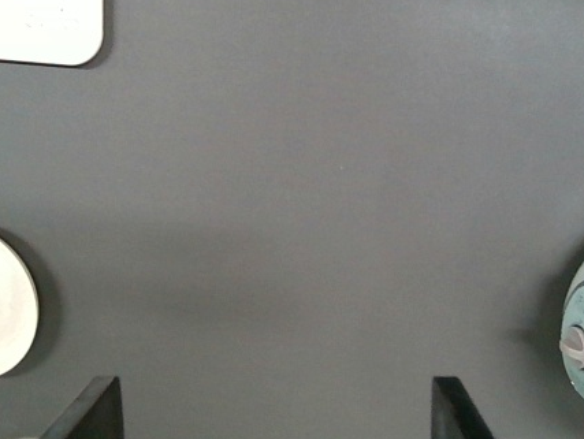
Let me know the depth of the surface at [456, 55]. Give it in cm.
52.6 cm or so.

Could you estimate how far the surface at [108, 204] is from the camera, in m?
Estimated at 0.600 m.

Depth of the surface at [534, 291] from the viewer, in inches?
Around 22.6 in.

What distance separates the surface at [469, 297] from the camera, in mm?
About 582 mm.

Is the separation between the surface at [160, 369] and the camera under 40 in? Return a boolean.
true

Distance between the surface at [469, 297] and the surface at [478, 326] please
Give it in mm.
My estimate is 36 mm.

